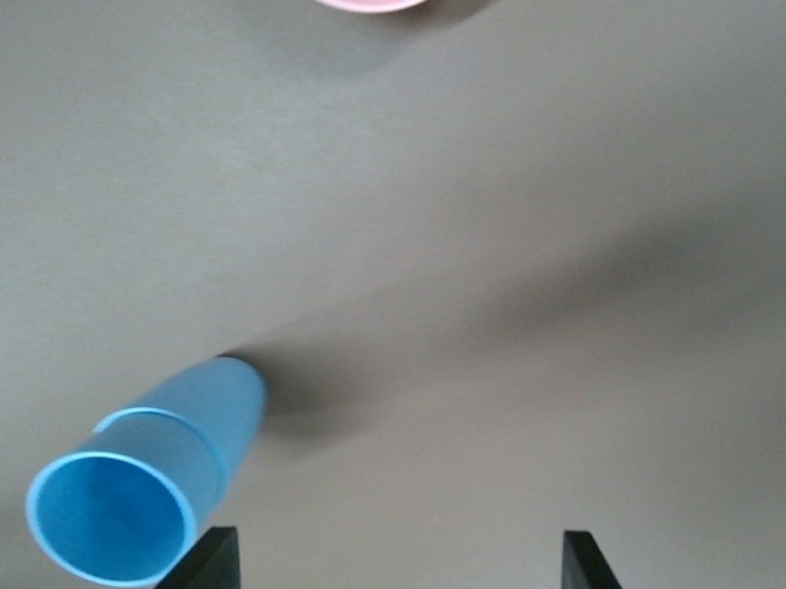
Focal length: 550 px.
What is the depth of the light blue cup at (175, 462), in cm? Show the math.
Physical size ~ 15.8 cm
Edges: (57, 561), (264, 389)
Size in pixels = sqrt((264 - 57)**2 + (561 - 389)**2) = 269 px
Distance from the camera = focal length * physical size / size in pixels = 550 * 15.8 / 269 = 32.3 cm
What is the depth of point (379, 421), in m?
0.415
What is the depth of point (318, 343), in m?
0.394
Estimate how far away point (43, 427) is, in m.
0.430
